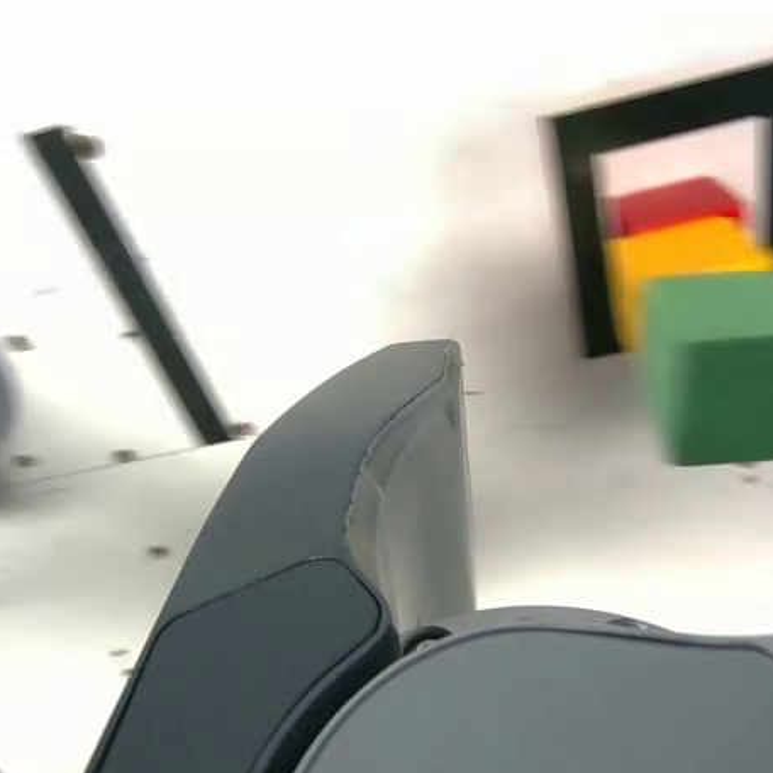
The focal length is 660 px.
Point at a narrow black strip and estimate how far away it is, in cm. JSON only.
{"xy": [94, 219], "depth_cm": 26.2}
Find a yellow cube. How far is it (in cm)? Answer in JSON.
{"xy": [712, 244], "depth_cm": 21.4}
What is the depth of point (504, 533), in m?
0.360
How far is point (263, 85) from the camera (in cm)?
23.6
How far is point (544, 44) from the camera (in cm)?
23.0
